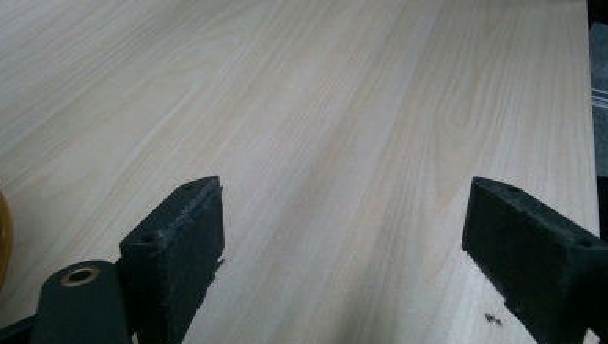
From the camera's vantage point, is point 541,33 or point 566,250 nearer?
point 566,250

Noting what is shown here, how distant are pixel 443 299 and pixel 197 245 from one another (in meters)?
0.103

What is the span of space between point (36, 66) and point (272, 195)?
7.56 inches

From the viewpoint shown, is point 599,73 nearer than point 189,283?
No

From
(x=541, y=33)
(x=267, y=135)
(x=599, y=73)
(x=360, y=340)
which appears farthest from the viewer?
(x=599, y=73)

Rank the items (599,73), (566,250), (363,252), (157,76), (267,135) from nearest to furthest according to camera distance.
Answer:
(566,250)
(363,252)
(267,135)
(157,76)
(599,73)

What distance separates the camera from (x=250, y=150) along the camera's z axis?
0.599 feet

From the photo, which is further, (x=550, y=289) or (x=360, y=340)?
(x=360, y=340)

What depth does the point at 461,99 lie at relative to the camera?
0.202 meters

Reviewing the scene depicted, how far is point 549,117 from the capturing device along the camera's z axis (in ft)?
0.630

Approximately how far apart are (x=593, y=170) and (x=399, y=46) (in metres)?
0.135

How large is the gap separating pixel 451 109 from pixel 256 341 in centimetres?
16.1

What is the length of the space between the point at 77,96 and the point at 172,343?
7.77 inches

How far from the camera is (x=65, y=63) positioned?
9.05 inches

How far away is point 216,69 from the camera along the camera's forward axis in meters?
0.223

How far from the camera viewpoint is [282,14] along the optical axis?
26.0cm

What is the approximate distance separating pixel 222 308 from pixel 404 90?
15.8 cm

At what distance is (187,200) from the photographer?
0.083 meters

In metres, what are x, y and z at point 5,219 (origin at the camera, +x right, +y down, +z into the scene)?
(-0.136, 0.022, 0.158)

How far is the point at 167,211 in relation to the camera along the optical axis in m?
0.078

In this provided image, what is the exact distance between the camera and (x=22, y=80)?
22.1 centimetres

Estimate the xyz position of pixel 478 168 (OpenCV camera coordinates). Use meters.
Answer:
(0.090, -0.002, 0.172)

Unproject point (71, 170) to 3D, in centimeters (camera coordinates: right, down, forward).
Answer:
(-12.0, -0.1, 17.8)
